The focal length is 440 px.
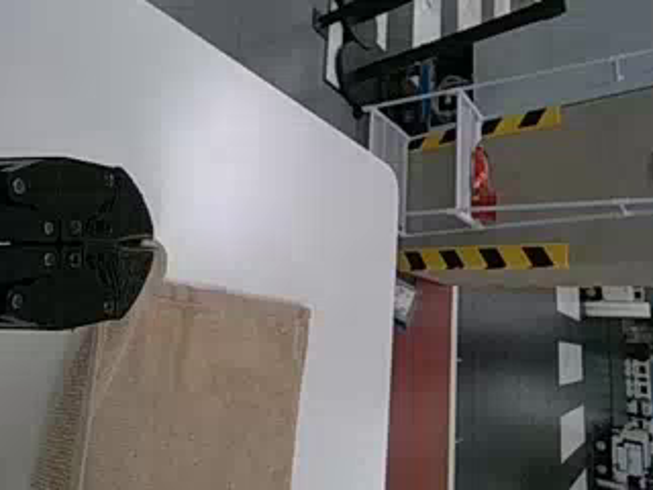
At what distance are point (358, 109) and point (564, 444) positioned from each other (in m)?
5.63

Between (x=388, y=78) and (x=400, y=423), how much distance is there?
1834 millimetres

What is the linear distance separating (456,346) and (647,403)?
41.042 feet

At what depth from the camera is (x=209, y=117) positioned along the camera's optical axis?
1.244 feet

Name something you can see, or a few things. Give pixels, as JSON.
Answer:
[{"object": "towel", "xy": [205, 388]}]

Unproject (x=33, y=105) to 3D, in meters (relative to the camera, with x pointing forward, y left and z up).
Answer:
(0.270, 0.188, 0.090)

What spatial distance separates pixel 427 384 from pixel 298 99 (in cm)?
180.7

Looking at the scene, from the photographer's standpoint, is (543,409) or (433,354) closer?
(433,354)

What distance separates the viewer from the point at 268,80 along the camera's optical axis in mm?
1646

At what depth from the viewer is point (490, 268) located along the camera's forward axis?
2.06 metres

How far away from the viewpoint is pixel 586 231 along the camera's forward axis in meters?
1.82

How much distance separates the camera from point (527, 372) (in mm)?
4552

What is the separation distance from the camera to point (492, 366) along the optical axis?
12.031 feet

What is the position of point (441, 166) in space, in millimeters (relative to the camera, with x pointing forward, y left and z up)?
(2259, -576, 396)

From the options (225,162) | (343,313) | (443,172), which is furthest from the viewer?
(443,172)

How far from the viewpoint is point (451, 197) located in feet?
7.22

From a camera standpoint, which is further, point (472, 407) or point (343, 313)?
point (472, 407)

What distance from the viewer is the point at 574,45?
6.799 ft
